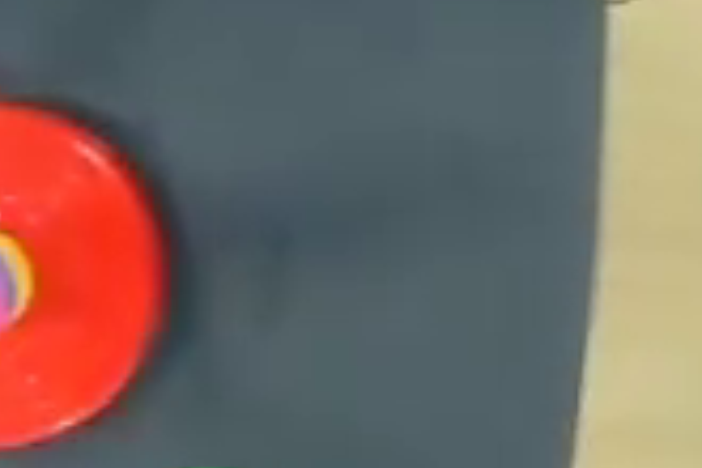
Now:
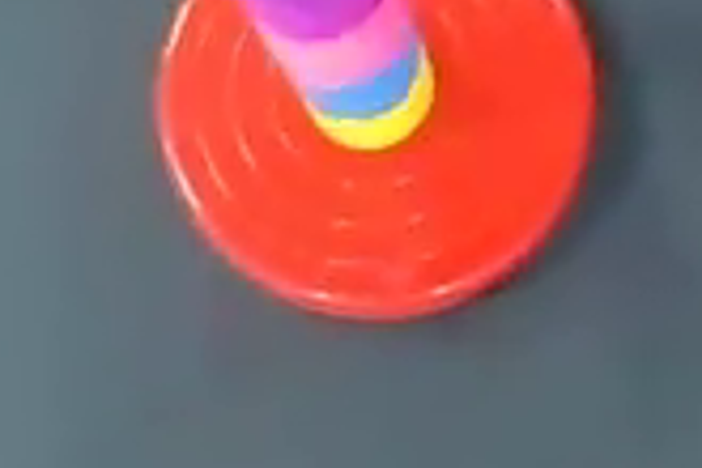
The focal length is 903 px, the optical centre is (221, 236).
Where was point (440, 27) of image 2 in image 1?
[36, 241]
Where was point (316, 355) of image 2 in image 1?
out of view
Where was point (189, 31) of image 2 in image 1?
out of view
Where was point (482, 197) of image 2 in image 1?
[70, 366]
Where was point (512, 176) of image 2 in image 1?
[93, 350]
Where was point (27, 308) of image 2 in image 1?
out of view
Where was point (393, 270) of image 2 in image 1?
[5, 417]
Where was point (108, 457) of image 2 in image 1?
out of view
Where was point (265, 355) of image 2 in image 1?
out of view
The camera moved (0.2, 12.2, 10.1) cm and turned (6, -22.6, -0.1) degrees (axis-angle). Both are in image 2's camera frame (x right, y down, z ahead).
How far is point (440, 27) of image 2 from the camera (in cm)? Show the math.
Same point in image 1: (36, 241)
Lens distortion: too large to triangulate
Depth by eye ≈ 32.4 cm
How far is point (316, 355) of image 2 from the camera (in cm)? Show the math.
Same point in image 1: out of view, so can't triangulate
Depth by eye ≈ 35.3 cm
